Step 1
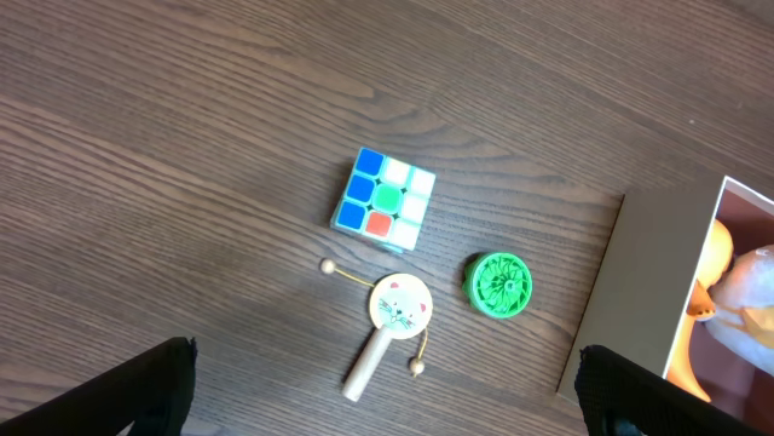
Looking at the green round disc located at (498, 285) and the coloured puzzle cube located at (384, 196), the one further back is the green round disc.
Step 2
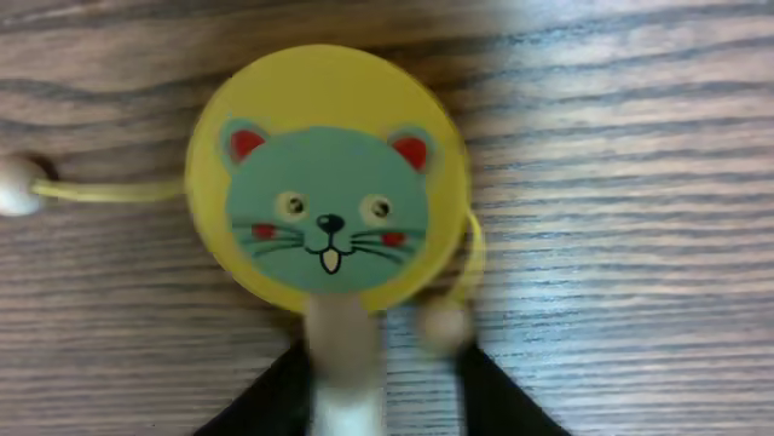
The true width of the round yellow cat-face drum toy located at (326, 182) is 5.2 cm.
